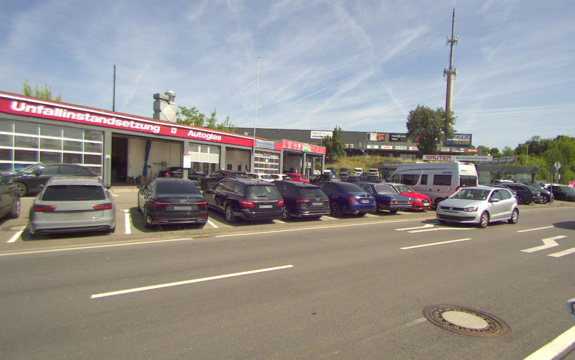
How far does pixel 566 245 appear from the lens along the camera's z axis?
294 inches

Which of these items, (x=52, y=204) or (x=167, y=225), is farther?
(x=167, y=225)

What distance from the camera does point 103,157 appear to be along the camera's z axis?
740 inches

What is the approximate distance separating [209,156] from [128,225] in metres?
16.9

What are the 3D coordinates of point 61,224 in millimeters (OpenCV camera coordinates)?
(-5353, 1005, 7156)

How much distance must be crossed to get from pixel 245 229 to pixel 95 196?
403 centimetres

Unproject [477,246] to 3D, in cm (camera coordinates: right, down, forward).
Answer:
(457, 153, 724)

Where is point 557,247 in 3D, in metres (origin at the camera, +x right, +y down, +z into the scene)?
(6.45, 1.54, 7.23)

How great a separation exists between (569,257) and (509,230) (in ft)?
12.9

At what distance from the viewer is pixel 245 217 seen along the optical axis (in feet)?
36.9

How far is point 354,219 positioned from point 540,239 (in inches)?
218

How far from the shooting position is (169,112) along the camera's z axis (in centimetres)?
3602

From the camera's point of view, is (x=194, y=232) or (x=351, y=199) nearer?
(x=194, y=232)

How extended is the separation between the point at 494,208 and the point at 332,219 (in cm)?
630

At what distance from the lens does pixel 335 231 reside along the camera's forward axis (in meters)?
9.03

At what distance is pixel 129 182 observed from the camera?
23.9 meters

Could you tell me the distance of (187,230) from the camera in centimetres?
850

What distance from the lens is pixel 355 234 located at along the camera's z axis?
28.2ft

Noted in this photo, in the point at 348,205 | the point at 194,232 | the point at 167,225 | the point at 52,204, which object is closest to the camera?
the point at 52,204

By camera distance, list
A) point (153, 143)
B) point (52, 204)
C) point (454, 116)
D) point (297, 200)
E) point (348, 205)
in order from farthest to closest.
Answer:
point (454, 116) > point (153, 143) > point (348, 205) > point (297, 200) > point (52, 204)

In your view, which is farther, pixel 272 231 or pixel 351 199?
pixel 351 199

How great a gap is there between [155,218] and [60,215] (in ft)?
7.06

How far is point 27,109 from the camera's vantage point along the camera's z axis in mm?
15659
